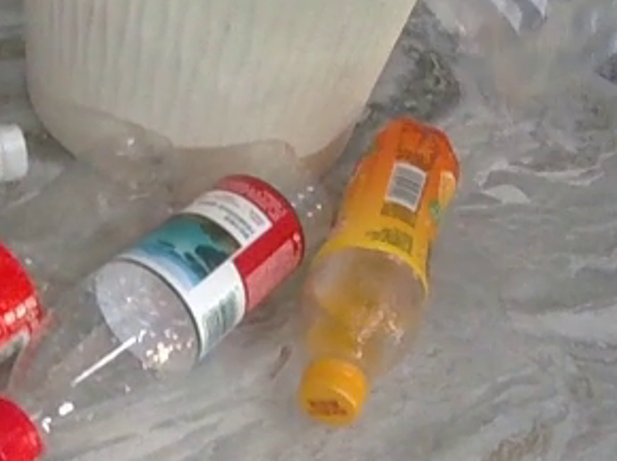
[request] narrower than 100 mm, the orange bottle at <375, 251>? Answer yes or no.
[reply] yes
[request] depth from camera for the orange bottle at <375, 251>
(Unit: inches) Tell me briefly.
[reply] The camera is separated from the orange bottle at <375, 251> by 16.5 in.
